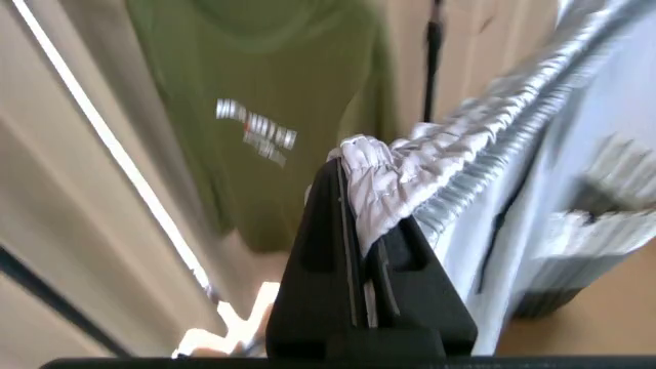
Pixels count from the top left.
the point at (110, 204) range from camera (cm) ... 62.0
measured distance the point at (258, 240) to the point at (333, 98) (cm) ... 42.2
the point at (258, 240) range from camera (cm) ... 69.3
estimated depth of the point at (183, 228) (cm) ... 70.3
measured distance the point at (515, 337) to the point at (163, 26) (cm) ... 113.4
